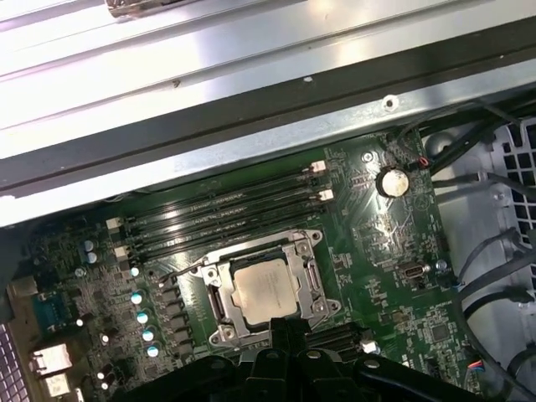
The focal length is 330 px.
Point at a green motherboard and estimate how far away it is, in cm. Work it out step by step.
Pixel: (106, 263)
Edge pixels: (40, 330), (448, 254)
Size in pixels = √((448 − 40)² + (330 − 254)²) = 415 px
Real size ≈ 31.1 cm
Distance = focal length × real size ÷ size in pixels = 330 × 31.1 ÷ 415 = 24.7 cm
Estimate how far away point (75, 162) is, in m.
0.095
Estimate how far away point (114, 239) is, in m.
0.232
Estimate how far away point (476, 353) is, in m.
0.258
